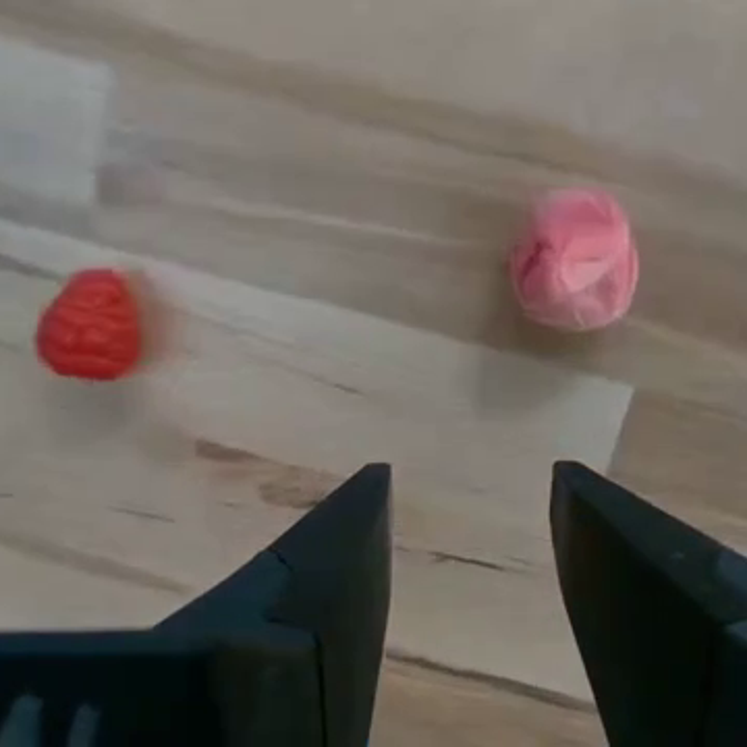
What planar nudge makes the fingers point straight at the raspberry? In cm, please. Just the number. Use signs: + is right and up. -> [-8.9, 1.0]
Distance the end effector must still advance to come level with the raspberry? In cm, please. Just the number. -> 5.8
